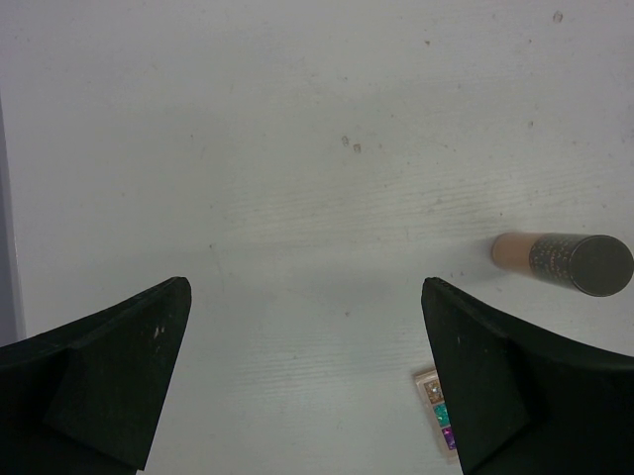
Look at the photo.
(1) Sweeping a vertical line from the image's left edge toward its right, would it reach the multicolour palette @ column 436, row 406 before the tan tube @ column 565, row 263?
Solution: yes
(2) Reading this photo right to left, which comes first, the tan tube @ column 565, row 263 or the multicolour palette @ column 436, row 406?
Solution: the tan tube
